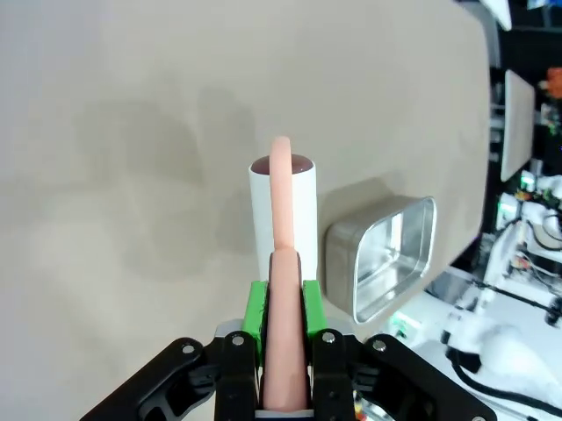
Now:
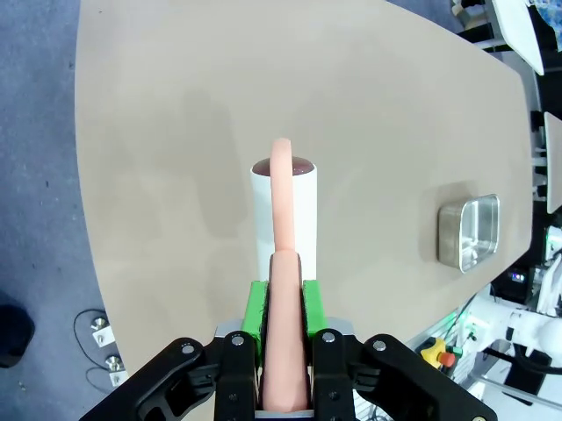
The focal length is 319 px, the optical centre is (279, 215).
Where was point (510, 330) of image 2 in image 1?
[446, 334]
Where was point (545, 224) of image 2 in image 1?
[498, 191]
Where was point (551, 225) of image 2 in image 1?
[503, 193]
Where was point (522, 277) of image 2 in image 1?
hidden
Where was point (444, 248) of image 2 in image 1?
[333, 288]
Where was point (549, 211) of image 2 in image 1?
[503, 179]
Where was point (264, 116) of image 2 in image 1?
out of view
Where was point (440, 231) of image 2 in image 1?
[328, 263]
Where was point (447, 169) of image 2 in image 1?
[348, 162]
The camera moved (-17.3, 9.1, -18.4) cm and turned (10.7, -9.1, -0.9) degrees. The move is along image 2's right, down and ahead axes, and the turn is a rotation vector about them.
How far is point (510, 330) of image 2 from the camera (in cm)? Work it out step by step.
In image 1: (446, 334)
Lens distortion: too large to triangulate
Depth ≈ 76.1 cm
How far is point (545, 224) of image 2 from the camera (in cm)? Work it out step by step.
In image 1: (498, 191)
Lens distortion: too large to triangulate
Depth ≈ 145.8 cm
